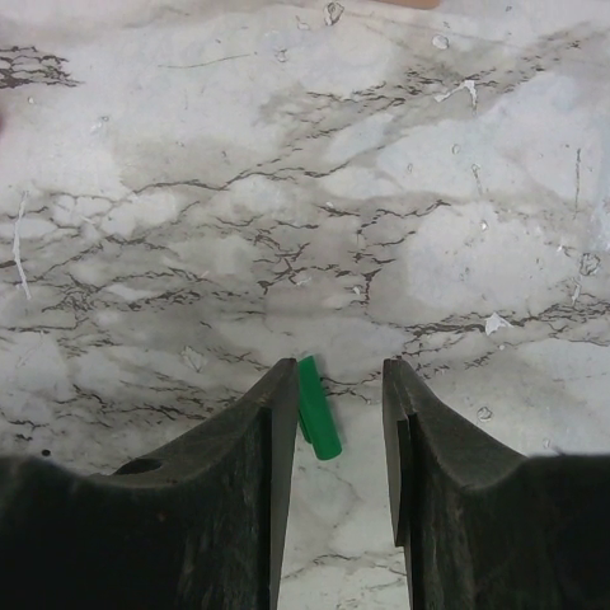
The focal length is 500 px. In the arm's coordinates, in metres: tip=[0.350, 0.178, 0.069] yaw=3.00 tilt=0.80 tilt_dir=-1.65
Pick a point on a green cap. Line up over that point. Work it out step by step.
Green cap: pixel (319, 431)
Going straight down, the gripper lands at: (351, 341)
Offset right in the image ≈ -0.012 m
Offset up in the image ≈ -0.034 m
Image right, in the arm's axes = (cos(yaw), sin(yaw)) = (cos(3.00), sin(3.00)) = (-0.990, 0.141)
Image up, in the arm's axes = (-sin(yaw), cos(yaw)) = (-0.141, -0.990)
Move = offset right * image right + offset up * image up = -0.012 * (-0.990, 0.141) + (-0.034) * (-0.141, -0.990) = (0.017, 0.032) m
New position = tip + move = (0.350, 0.178) + (0.017, 0.032) = (0.367, 0.210) m
Distance to move = sqrt(0.017^2 + 0.032^2) = 0.036 m
Lined up before moving (within 0.02 m)? 0.036 >= 0.02, so no
